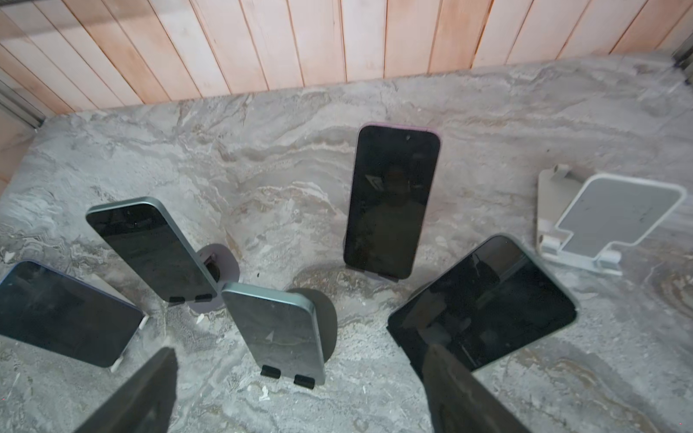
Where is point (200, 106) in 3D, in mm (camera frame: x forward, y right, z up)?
(500, -278, 196)

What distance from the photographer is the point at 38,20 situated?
1.254 feet

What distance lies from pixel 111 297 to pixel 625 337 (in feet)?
1.812

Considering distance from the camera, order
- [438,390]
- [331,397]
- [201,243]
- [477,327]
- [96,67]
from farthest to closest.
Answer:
[96,67]
[201,243]
[331,397]
[477,327]
[438,390]

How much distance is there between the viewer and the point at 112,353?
1.066 feet

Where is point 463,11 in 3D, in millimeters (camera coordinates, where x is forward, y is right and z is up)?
(422, 161, 272)

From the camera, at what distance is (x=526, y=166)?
0.411 m

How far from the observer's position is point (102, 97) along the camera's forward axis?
20.45 inches

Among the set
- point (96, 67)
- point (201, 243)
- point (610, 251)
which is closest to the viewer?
point (610, 251)

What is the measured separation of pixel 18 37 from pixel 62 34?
0.090 m

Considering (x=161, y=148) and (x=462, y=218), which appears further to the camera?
(x=161, y=148)

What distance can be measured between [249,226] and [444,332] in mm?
267

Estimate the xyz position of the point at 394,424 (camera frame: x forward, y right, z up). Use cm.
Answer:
(31.0, 4.3, -19.1)

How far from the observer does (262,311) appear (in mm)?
209

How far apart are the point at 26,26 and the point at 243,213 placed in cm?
48.8

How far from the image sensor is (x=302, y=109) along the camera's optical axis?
0.476 meters

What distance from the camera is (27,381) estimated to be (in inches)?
13.08

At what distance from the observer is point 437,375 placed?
0.094 m

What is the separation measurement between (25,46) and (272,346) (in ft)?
2.199

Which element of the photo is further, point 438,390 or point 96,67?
point 96,67

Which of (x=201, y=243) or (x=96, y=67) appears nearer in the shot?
(x=201, y=243)

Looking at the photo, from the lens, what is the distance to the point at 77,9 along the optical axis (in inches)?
14.76

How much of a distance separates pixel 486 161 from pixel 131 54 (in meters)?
0.600
